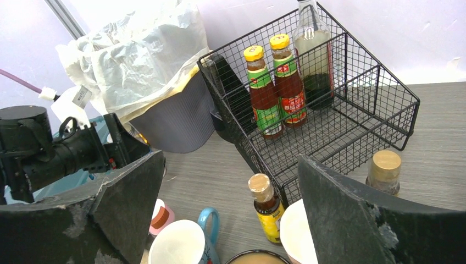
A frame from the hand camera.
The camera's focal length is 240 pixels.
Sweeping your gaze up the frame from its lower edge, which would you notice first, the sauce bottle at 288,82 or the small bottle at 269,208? the small bottle
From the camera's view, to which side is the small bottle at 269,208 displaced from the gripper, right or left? right
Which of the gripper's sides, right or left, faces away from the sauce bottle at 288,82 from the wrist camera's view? left
